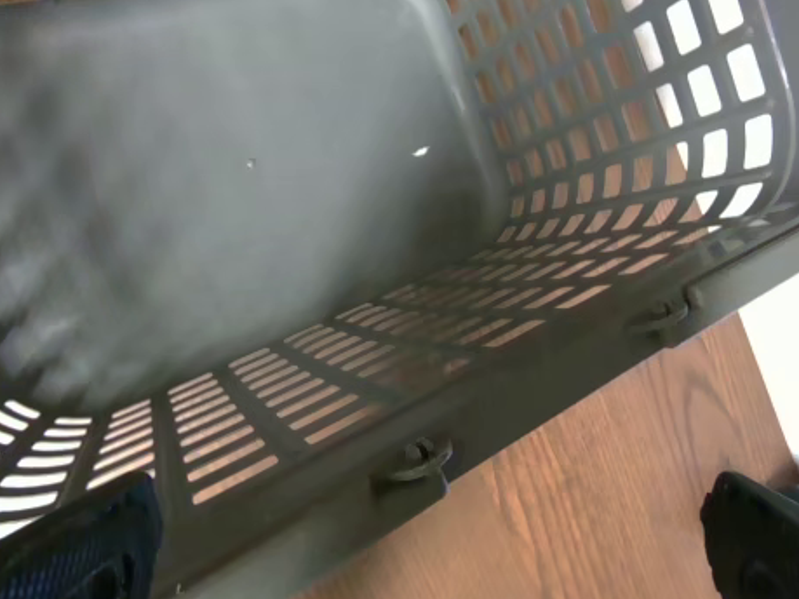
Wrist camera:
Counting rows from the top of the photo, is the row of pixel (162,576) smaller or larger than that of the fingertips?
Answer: Larger
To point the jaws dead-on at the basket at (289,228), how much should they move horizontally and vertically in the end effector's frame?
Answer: 9.9 cm to the left, 5.7 cm down
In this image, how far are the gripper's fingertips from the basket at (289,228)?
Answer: About 33.8 cm
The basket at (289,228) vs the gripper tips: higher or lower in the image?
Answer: Higher
